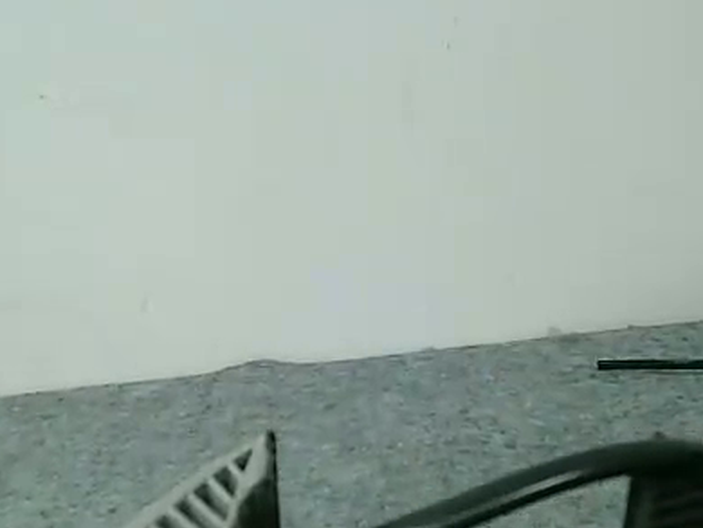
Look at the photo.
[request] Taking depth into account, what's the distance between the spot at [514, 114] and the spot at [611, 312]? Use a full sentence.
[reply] The spot at [514, 114] and the spot at [611, 312] are 139 millimetres apart.
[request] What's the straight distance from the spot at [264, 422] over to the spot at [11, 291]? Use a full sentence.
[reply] A straight line from the spot at [264, 422] to the spot at [11, 291] would be 175 millimetres long.
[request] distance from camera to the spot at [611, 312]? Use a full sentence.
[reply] The spot at [611, 312] appears at a camera distance of 493 millimetres.
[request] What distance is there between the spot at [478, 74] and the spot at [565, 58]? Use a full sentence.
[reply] The spot at [478, 74] and the spot at [565, 58] sit about 46 millimetres from each other.
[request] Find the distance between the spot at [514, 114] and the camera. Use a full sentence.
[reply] From the viewpoint of this photo, the spot at [514, 114] is 448 millimetres away.
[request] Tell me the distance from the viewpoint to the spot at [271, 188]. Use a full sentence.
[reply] Along the camera's viewing axis, the spot at [271, 188] is 466 millimetres out.
